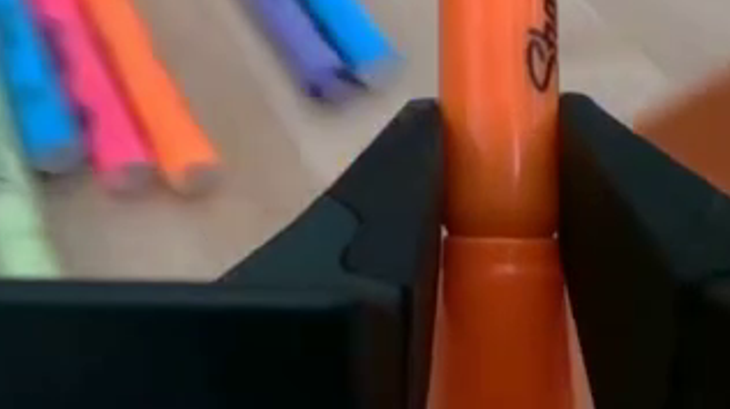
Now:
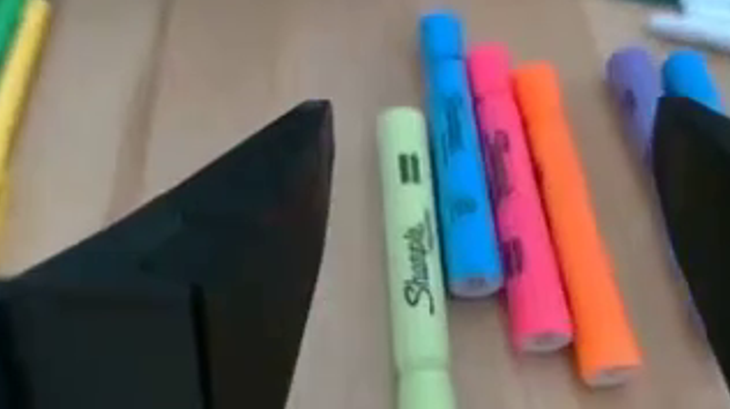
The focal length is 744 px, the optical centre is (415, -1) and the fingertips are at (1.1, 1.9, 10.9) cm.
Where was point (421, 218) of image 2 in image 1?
out of view
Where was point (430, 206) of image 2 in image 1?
out of view
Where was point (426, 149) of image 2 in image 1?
out of view
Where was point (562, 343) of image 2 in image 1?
[147, 170]
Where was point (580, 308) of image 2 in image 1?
[153, 135]
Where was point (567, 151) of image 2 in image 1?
[124, 11]
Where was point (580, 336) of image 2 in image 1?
[159, 158]
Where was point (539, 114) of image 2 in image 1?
out of view
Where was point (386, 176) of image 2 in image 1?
out of view
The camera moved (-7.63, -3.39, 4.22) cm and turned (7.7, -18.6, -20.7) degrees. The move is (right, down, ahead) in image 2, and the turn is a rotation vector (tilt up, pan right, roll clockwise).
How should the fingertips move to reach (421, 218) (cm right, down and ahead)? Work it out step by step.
Match in image 1: out of view, so can't triangulate
Depth by eye ≈ 24.7 cm
Right of the camera = (x - centre x) × depth / focal length = (421 - 415) × 24.7 / 744 = 0.2 cm
Down from the camera = (y - centre y) × depth / focal length = (218 - (-1)) × 24.7 / 744 = 7.3 cm
From the fingertips = (right, down, depth) - fingertips = (0.2, 7.3, 24.7) - (1.1, 1.9, 10.9) = (-0.9, 5.4, 13.8) cm
If I closed now, would that point be between the fingertips? no
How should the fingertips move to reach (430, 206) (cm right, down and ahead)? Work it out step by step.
Match in image 1: out of view, so can't triangulate
Depth by eye ≈ 25.3 cm
Right of the camera = (x - centre x) × depth / focal length = (430 - 415) × 25.3 / 744 = 0.5 cm
Down from the camera = (y - centre y) × depth / focal length = (206 - (-1)) × 25.3 / 744 = 7.0 cm
From the fingertips = (right, down, depth) - fingertips = (0.5, 7.0, 25.3) - (1.1, 1.9, 10.9) = (-0.6, 5.1, 14.4) cm
If I closed now, would that point be between the fingertips? no
